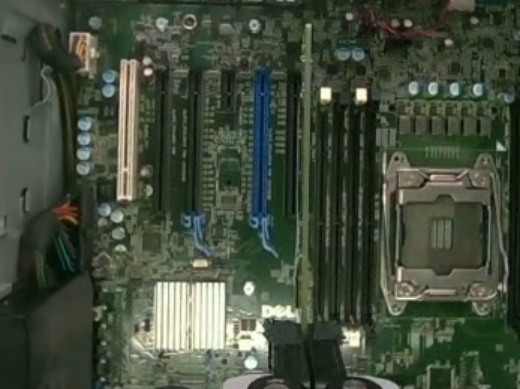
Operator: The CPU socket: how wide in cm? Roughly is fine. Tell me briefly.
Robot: Somewhere near 8 cm.
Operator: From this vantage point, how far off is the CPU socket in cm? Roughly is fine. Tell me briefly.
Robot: Approximately 37 cm.
